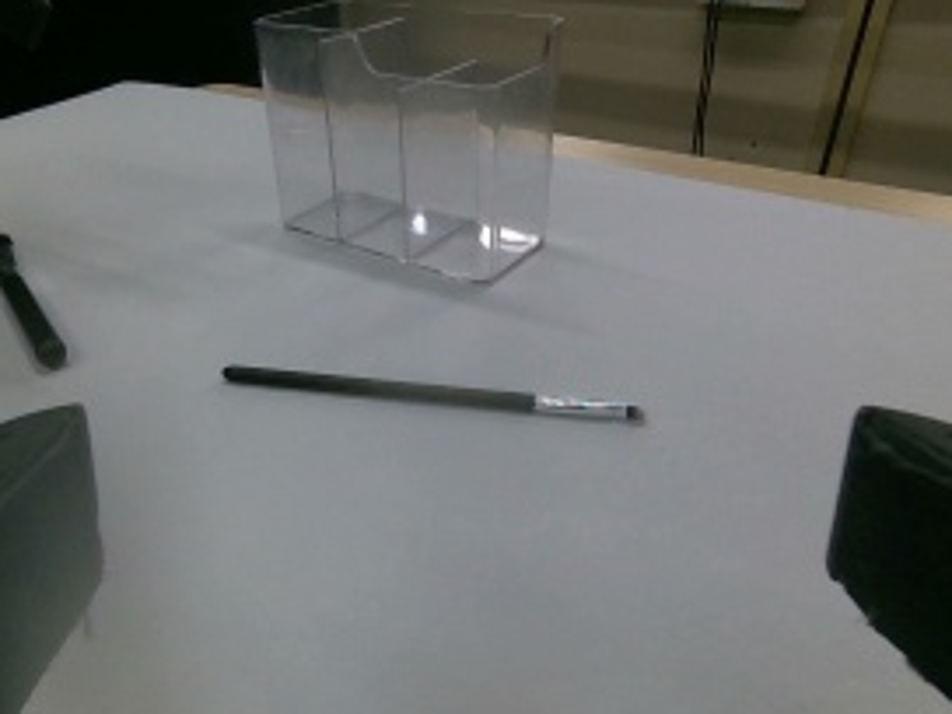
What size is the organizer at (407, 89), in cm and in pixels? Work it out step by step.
True size ≈ 13.3 cm
Edge pixels: (270, 131), (549, 151)
Size in the image = √((549 − 270)² + (151 − 131)²) = 280 px
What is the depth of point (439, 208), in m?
0.324
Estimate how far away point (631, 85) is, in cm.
144.7
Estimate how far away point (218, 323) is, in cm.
31.8
